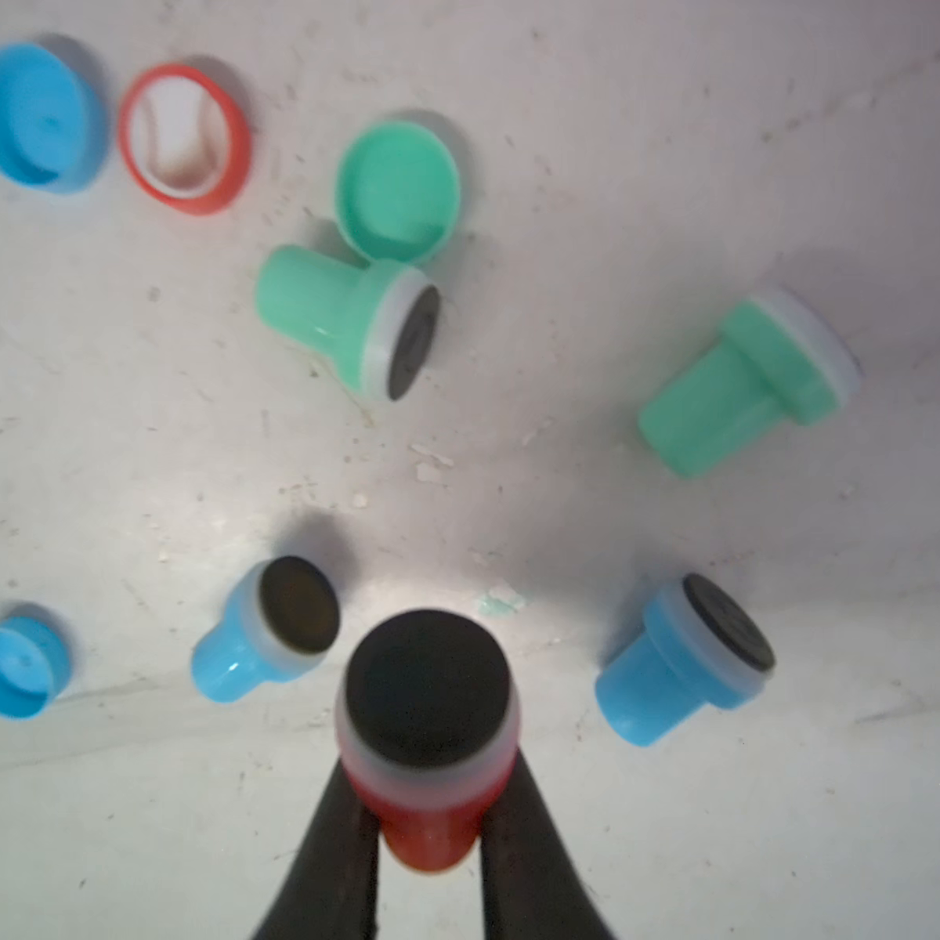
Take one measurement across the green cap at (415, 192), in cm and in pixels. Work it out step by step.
Actual size ~ 2.7 cm
Edges: (335, 187), (461, 195)
Apparent size = sqrt((461 - 335)**2 + (195 - 187)**2) = 126 px
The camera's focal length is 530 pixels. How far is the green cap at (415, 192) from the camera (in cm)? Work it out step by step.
Distance from the camera = focal length * actual size / apparent size = 530 * 2.7 / 126 = 11.4 cm
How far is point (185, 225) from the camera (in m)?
0.123
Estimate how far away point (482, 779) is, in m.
0.065
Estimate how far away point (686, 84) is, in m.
0.108
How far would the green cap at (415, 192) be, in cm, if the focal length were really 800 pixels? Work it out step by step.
Distance from the camera = focal length * actual size / apparent size = 800 * 2.7 / 126 = 17.1 cm
